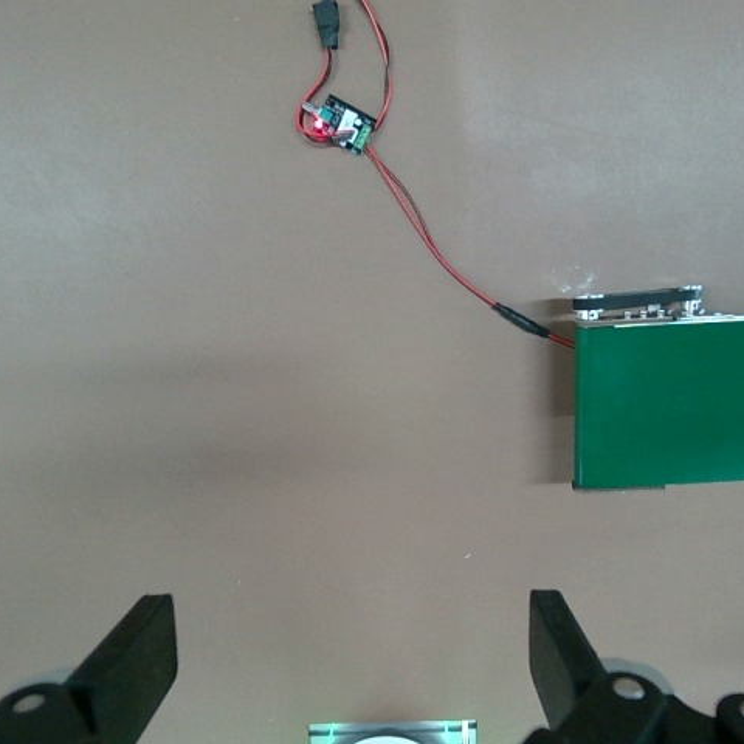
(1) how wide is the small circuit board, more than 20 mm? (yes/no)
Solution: Yes.
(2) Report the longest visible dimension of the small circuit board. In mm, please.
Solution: 50
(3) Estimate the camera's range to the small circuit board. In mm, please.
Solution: 538
